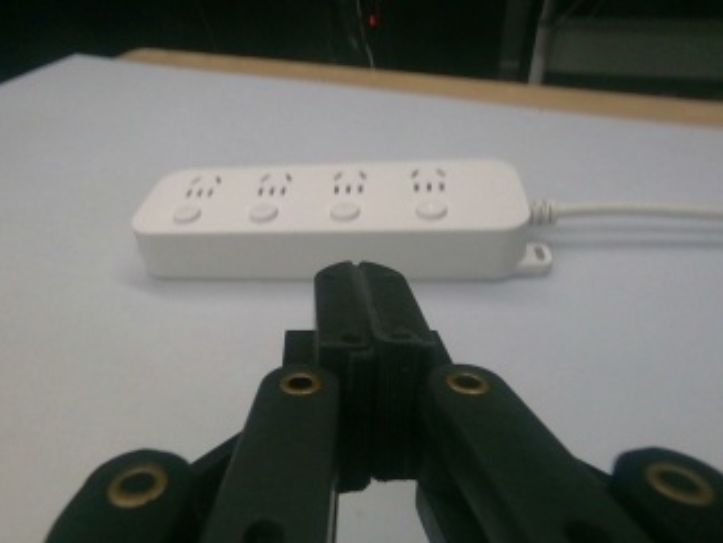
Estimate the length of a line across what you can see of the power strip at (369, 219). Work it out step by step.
Actual size ~ 19.7 cm
Edge pixels: (134, 219), (529, 219)
Size in the image = 529 - 134 = 395 px
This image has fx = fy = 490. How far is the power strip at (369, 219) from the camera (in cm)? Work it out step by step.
Depth = focal length * actual size / size in the image = 490 * 19.7 / 395 = 24.4 cm
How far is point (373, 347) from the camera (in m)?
0.076
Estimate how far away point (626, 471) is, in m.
0.055
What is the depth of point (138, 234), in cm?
25.2
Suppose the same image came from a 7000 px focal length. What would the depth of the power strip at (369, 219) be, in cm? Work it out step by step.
Depth = focal length * actual size / size in the image = 7000 * 19.7 / 395 = 349.1 cm
